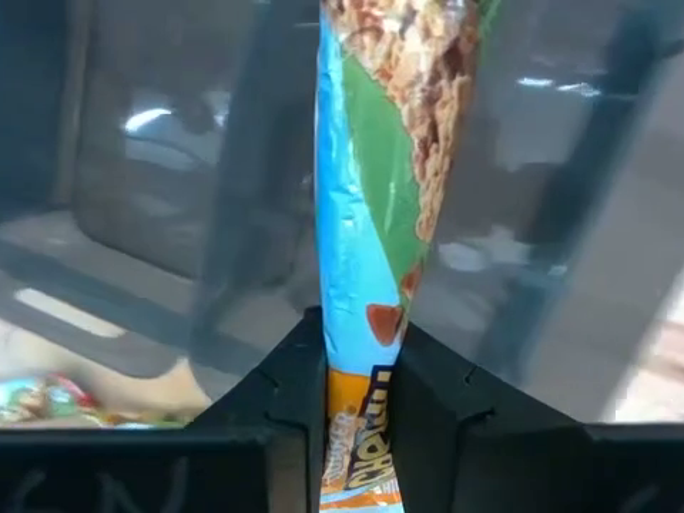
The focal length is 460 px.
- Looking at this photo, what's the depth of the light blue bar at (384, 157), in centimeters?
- 7.5 cm or so.
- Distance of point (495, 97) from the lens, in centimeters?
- Somewhere near 20.3 cm.
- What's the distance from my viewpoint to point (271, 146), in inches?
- About 9.0 in from the camera.
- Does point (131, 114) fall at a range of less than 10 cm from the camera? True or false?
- False.
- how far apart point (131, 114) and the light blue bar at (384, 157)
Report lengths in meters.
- They're about 0.214 m apart.
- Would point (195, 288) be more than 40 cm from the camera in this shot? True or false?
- False.
